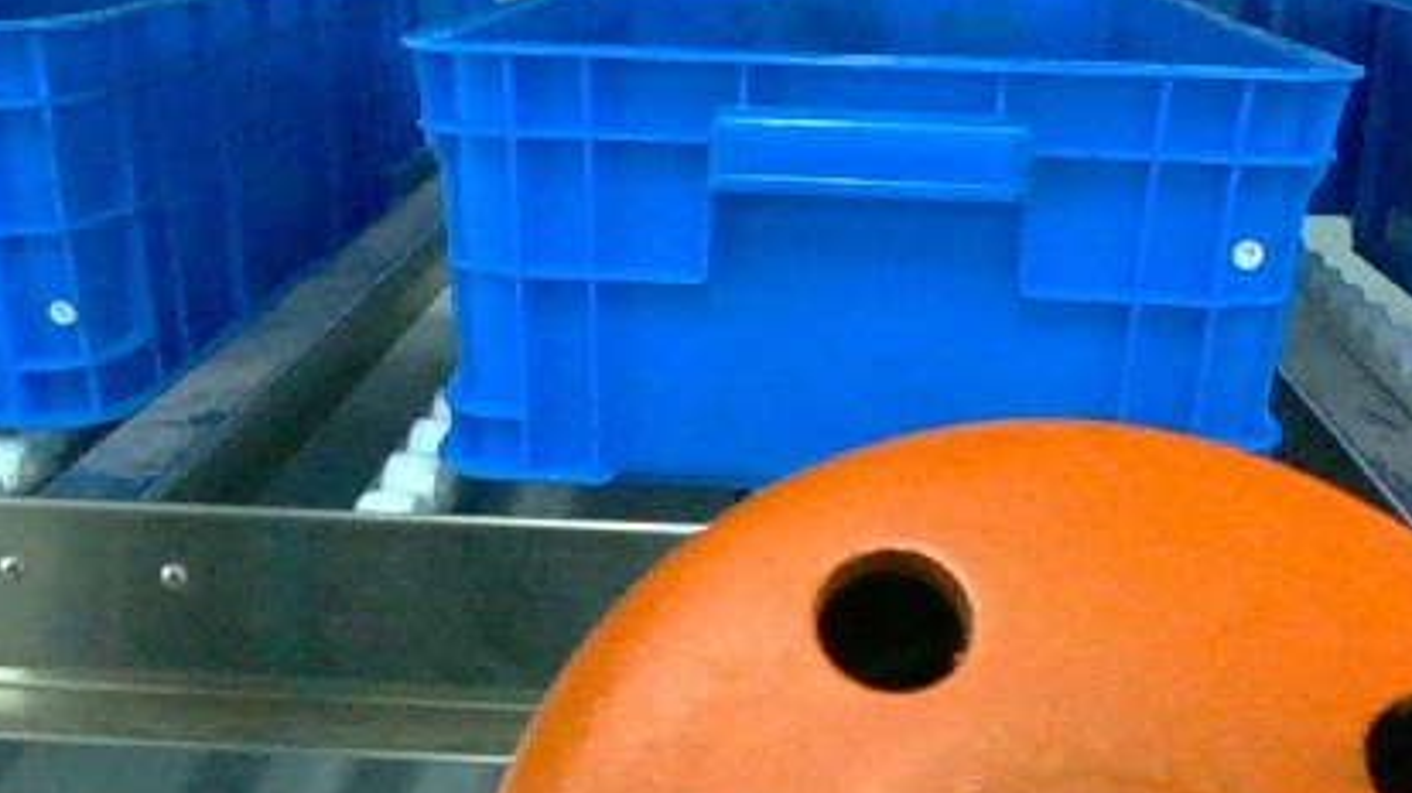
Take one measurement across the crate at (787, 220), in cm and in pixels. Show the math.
True span: about 29.0 cm
Edge pixels: (450, 229), (1301, 208)
Span in pixels = sqrt((1301 - 450)^2 + (229 - 208)^2) = 851 px
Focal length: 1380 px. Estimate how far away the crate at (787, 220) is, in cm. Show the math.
Depth = focal length * true span / span in pixels = 1380 * 29.0 / 851 = 47.0 cm
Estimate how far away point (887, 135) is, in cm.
43.9
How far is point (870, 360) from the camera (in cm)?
48.7
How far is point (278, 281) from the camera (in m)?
0.710
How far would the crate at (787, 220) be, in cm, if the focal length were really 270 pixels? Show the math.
Depth = focal length * true span / span in pixels = 270 * 29.0 / 851 = 9.2 cm
